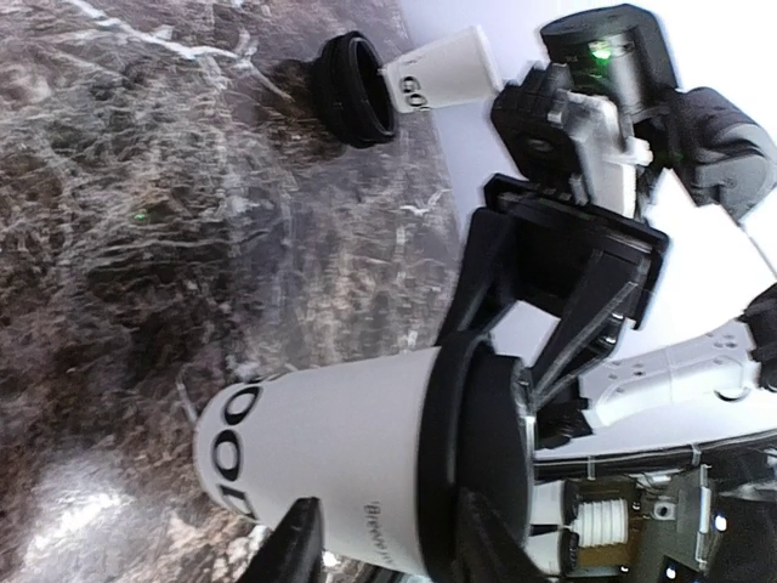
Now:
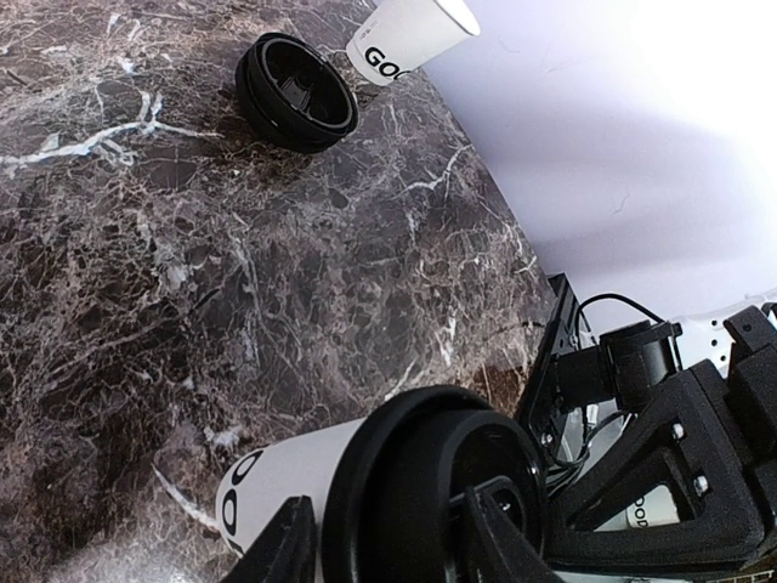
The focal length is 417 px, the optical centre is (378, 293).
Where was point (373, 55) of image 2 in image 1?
[407, 83]
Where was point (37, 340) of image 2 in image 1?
[103, 210]
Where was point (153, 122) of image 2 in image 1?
[247, 61]
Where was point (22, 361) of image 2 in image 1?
[84, 224]
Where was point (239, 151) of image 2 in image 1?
[303, 120]
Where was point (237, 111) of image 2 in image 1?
[307, 84]
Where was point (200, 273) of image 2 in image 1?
[256, 212]
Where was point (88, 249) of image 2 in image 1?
[172, 145]
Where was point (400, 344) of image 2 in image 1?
[376, 336]
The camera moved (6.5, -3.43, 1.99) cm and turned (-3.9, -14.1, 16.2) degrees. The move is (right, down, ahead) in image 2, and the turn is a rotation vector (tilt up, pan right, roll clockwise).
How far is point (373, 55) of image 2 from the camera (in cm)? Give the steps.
In image 1: (407, 83)
Lens distortion: too large to triangulate
Depth by eye ≈ 34.7 cm
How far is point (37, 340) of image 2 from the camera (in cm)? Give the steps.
In image 1: (103, 210)
Lens distortion: too large to triangulate
Depth by eye ≈ 12.8 cm
